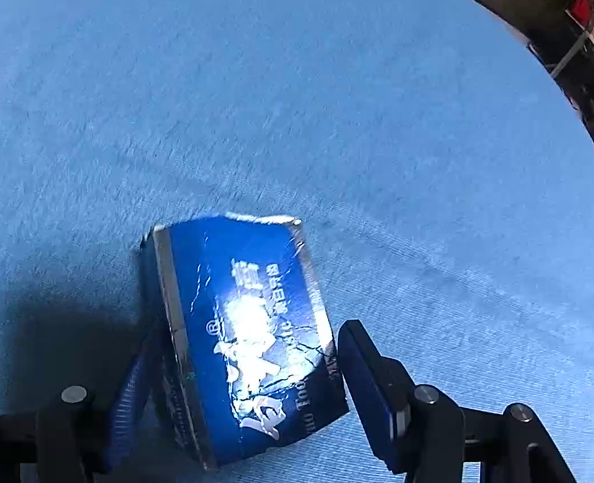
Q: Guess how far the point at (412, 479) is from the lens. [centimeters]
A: The camera is 5 centimeters from the point at (412, 479).
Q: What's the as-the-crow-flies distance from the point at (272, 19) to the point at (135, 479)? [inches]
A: Roughly 11 inches in a straight line.
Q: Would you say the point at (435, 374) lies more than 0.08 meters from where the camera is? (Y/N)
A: Y.
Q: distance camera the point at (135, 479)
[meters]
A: That's 0.11 meters.
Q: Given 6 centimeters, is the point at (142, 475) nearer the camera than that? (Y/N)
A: N.
